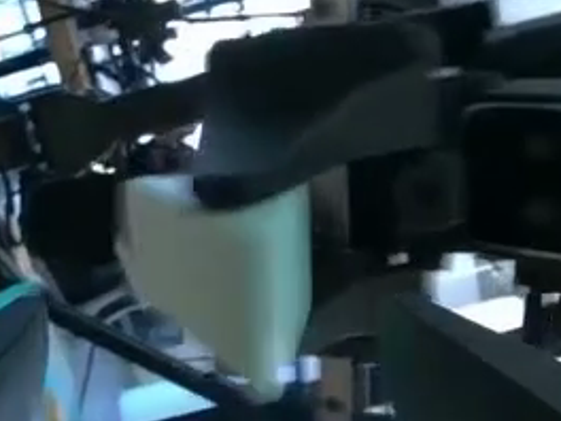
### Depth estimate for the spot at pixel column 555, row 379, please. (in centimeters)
8.1cm.

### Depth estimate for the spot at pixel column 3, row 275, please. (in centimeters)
68.5cm.

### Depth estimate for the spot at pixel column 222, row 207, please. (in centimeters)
13.7cm.

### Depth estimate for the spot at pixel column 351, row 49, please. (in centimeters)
17.7cm.

